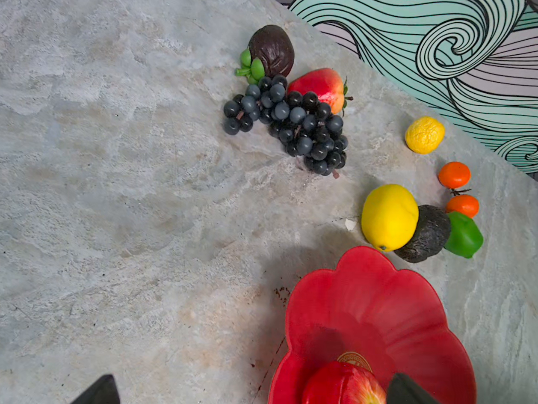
(1) Sliding the dark avocado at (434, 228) straight sideways in the image until it meets the red apple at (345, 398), which direction would it travel: right or left?
Solution: left
(2) Does the left side of the frame lie nearer to the dark avocado than the right side does?
Solution: no
(3) If this photo were mirrored horizontally, on which side of the red apple would the gripper appear, left or right?
Solution: right
(4) From the camera's perspective, should a hand pushing the strawberry at (323, 80) sideways toward the gripper start on its left or right side?
Solution: right
(5) If you index the photo as a matrix with rows counted from the top, does the strawberry at (323, 80) sit in a later row than the red apple?
Solution: no
